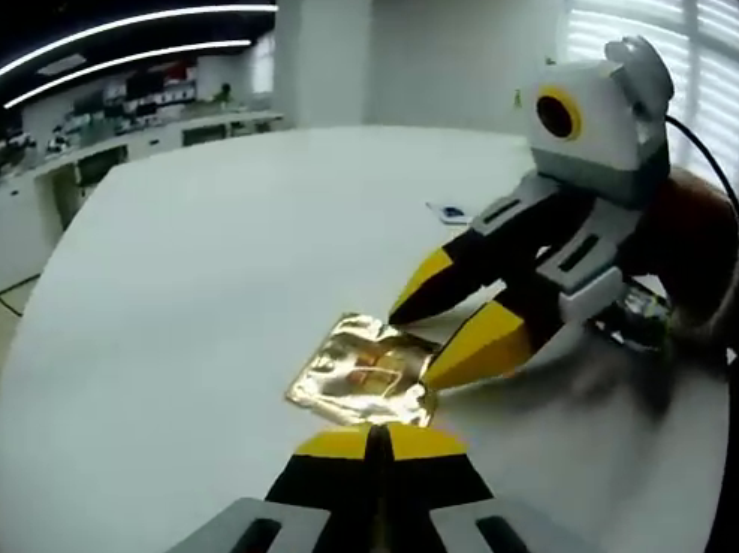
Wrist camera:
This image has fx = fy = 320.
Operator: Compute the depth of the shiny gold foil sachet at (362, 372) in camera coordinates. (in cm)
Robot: 14.8 cm from the camera.
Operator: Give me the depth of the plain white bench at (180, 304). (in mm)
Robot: Roughly 182 mm from the viewpoint.
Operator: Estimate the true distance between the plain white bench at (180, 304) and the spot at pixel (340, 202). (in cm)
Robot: That's roughly 21.6 cm.
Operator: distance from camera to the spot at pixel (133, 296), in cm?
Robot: That's 18.4 cm.
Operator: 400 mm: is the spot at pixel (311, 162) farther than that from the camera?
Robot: Yes.
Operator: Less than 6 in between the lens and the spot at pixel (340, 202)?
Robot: No.
